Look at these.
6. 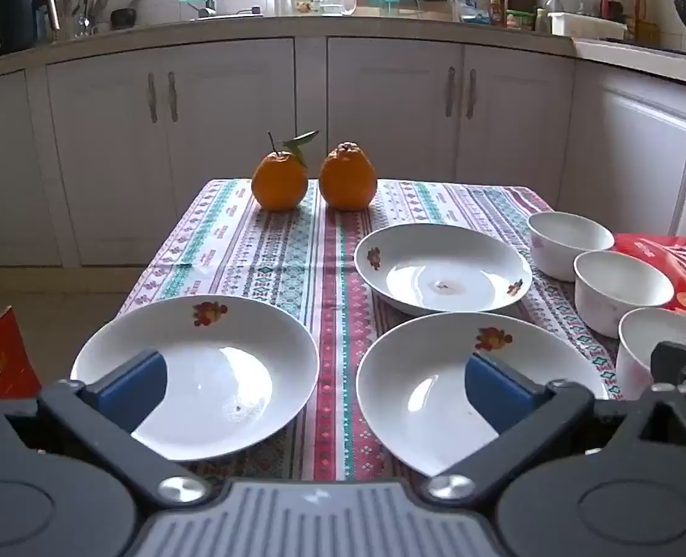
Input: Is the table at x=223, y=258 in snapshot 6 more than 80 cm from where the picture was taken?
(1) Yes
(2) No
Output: 2
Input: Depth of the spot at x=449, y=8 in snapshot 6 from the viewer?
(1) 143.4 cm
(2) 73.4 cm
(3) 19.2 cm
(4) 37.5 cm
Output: 1
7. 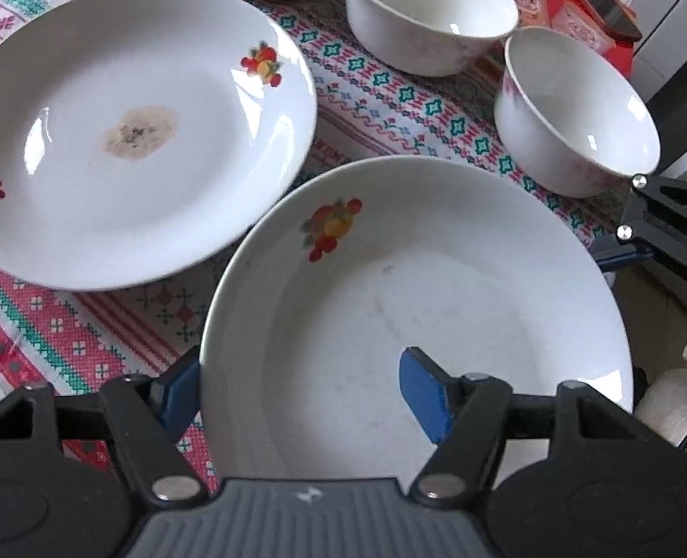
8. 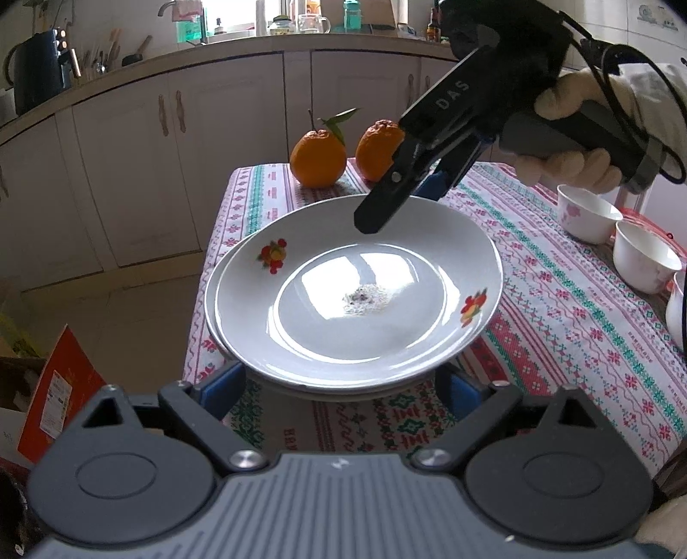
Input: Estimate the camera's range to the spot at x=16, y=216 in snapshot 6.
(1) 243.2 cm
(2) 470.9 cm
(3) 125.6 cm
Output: 3
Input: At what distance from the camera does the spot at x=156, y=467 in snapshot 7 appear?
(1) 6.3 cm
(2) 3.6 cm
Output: 1
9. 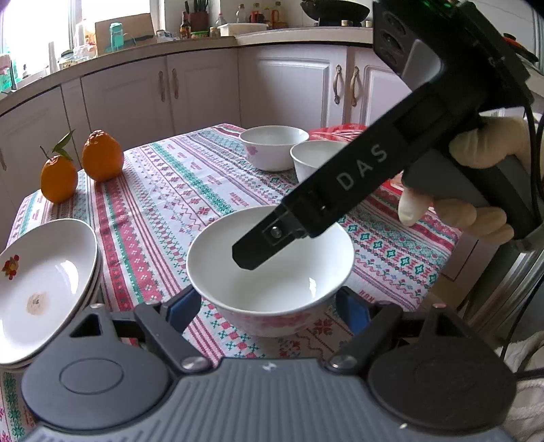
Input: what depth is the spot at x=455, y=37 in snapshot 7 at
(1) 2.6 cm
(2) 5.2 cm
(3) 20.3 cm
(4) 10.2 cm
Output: 3
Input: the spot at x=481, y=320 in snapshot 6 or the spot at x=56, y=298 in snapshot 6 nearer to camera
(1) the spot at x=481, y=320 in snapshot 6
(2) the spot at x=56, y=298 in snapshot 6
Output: 1
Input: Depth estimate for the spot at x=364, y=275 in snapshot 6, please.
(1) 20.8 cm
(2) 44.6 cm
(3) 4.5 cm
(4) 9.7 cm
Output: 2
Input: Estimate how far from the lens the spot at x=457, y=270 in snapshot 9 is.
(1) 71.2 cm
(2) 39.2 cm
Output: 1
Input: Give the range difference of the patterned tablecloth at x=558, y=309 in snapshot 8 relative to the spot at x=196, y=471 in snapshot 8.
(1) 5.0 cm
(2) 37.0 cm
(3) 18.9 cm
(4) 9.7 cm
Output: 3
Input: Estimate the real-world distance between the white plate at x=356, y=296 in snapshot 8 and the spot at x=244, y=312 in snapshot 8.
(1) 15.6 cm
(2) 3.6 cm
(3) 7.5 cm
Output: 3
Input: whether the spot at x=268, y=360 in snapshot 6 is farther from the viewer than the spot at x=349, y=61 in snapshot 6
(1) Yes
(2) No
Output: 2
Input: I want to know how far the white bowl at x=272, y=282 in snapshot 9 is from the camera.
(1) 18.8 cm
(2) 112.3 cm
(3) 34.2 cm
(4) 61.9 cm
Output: 1
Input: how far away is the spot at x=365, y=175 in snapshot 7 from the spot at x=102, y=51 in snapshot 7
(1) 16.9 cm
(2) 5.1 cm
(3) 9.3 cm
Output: 1
